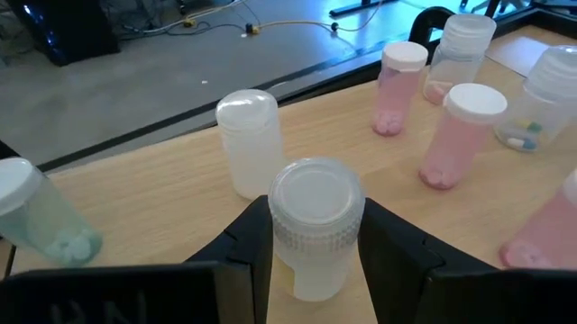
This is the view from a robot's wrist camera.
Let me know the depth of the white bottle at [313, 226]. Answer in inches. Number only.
3.4
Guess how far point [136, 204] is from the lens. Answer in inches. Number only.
7.0
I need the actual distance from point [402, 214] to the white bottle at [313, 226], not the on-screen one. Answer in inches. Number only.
4.0
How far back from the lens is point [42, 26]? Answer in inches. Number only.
79.2
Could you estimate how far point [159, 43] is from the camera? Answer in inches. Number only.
92.5
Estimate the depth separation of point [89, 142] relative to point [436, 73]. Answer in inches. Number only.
53.2
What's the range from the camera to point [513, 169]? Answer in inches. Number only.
7.5
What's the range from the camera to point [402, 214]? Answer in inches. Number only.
6.7
